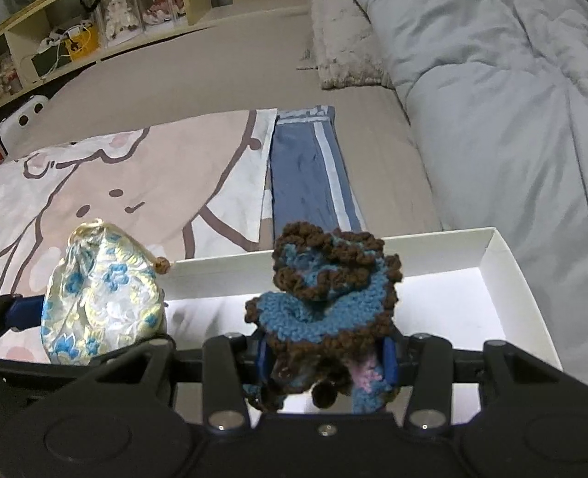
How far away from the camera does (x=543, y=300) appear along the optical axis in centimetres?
20.3

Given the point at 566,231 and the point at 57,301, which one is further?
the point at 566,231

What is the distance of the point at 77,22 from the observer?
88.4 cm

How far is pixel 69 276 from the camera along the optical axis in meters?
0.168

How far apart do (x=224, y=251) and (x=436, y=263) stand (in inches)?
7.45

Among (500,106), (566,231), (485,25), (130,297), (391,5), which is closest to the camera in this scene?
(130,297)

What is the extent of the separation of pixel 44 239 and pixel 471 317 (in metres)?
0.503

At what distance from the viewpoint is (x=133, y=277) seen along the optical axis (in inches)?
6.20

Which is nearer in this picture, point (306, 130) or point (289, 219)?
point (289, 219)

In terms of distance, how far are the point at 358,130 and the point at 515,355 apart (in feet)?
1.419

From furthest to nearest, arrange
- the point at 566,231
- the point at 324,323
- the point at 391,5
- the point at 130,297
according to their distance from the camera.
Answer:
the point at 391,5 → the point at 566,231 → the point at 130,297 → the point at 324,323

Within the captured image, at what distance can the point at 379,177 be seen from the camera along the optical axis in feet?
1.281

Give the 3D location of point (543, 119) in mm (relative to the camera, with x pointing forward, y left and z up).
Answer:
(250, -235, 116)

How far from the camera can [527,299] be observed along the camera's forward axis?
0.660 feet

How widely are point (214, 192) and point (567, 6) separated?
22.18 inches

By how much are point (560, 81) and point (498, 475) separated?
0.408 meters

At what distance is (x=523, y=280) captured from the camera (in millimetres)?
206

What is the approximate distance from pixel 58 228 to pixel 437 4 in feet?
1.986

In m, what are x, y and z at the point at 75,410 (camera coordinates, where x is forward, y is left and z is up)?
(0.053, 0.045, -0.034)

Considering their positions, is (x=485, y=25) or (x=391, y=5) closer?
(x=485, y=25)

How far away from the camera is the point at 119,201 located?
39.8cm

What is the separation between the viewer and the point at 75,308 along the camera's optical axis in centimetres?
15.3

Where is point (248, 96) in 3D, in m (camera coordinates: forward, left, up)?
(0.561, 0.084, 0.247)
